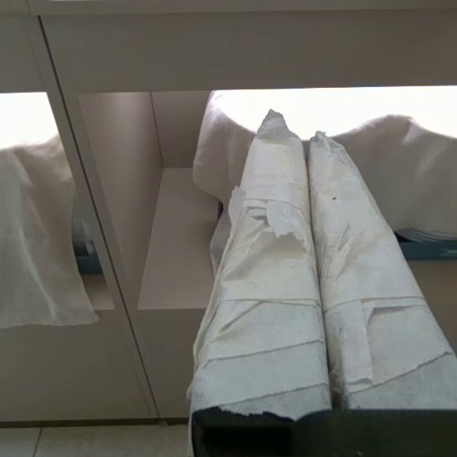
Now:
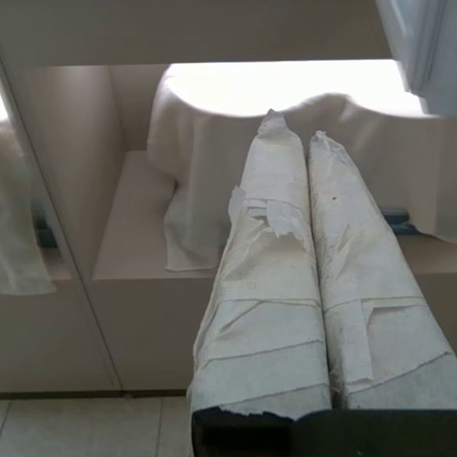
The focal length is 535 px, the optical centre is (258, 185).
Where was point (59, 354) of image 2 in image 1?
[95, 383]
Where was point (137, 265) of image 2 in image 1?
[183, 293]
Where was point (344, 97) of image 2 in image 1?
[407, 119]
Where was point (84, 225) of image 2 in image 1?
[129, 253]
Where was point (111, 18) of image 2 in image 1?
[180, 42]
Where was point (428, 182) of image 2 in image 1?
out of view
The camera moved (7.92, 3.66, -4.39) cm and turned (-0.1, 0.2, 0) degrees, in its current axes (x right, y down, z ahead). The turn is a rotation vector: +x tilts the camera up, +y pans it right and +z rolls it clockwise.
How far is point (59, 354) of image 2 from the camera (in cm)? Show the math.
Same point in image 1: (95, 383)
Lens distortion: small
Without the rotation = (95, 383) rotated by (0.1, -0.2, 0) degrees = (93, 382)
Parallax in x = 93 - 59 = 34 px
Pixels from centre = 93 - 258 = -165 px
Depth = (focal length * move right - pixels from centre * move ahead) / parallax = (535 * 7.92 - (-165) * (-4.39)) / 34 = (4237.2 - 724.35) / 34 = 3512.85 / 34 = 103.3 cm
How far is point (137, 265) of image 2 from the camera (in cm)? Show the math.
Same point in image 1: (183, 293)
Lens distortion: small
Without the rotation = (183, 293) rotated by (0.1, -0.2, 0) degrees = (181, 292)
Parallax in x = 181 - 137 = 44 px
Pixels from centre = 181 - 258 = -77 px
Depth = (focal length * move right - pixels from centre * move ahead) / parallax = (535 * 7.92 - (-77) * (-4.39)) / 44 = (4237.2 - 338.03) / 44 = 3899.17 / 44 = 88.6 cm
